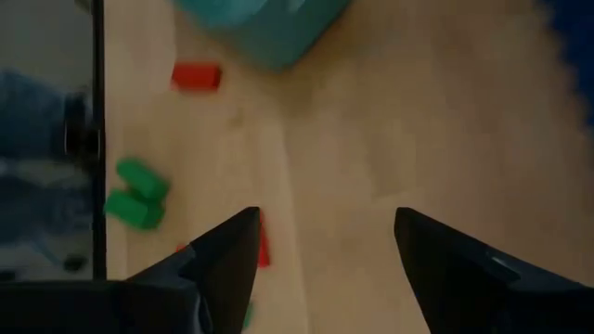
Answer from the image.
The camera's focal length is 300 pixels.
The real width of the green block @ 143,180 is roughly 28 millimetres.
The red block @ 197,75 measures 35 millimetres across.
The length of the red block @ 197,75 is about 62 millimetres.
The distance of the green block @ 143,180 from the red block @ 197,75 is about 141 millimetres.
Physically, the green block @ 143,180 is about 70 millimetres in length.
